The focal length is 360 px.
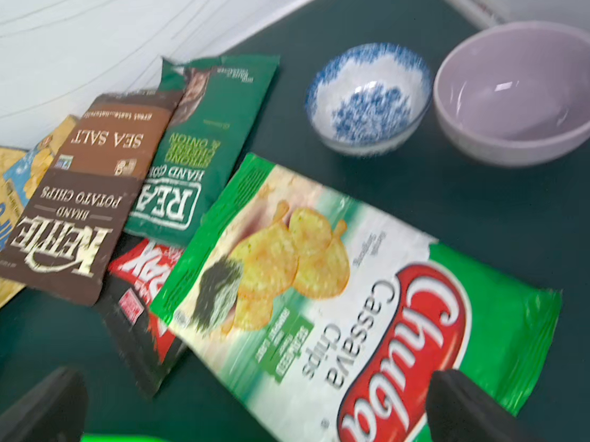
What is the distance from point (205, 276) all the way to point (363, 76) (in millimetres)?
253

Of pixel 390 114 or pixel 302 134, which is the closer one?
pixel 390 114

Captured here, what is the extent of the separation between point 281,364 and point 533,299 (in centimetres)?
18.6

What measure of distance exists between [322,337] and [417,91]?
0.23 m

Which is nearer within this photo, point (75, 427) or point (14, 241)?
point (75, 427)

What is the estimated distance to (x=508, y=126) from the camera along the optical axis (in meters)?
0.34

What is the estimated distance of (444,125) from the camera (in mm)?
306

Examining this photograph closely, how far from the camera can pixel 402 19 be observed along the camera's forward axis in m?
0.45

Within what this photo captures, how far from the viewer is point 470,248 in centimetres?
32.2

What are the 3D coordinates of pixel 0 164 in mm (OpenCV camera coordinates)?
(-464, -83, 504)

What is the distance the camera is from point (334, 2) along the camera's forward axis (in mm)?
496

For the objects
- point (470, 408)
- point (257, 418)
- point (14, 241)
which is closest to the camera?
point (470, 408)

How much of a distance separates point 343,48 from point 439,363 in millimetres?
351

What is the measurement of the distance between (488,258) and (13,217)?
57.0 cm

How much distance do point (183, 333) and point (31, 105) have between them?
42.8 cm

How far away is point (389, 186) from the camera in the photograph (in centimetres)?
36.5

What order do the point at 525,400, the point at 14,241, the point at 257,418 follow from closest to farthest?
the point at 525,400 < the point at 257,418 < the point at 14,241

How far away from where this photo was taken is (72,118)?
19.98 inches

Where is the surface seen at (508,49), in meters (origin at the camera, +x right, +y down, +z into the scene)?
(0.186, -0.143, 0.332)

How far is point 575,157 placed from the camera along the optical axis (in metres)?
0.33

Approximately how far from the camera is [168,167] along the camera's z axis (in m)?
0.42

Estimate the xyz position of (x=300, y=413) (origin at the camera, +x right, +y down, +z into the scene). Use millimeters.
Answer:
(2, 134, 286)

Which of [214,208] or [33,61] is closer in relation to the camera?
[214,208]
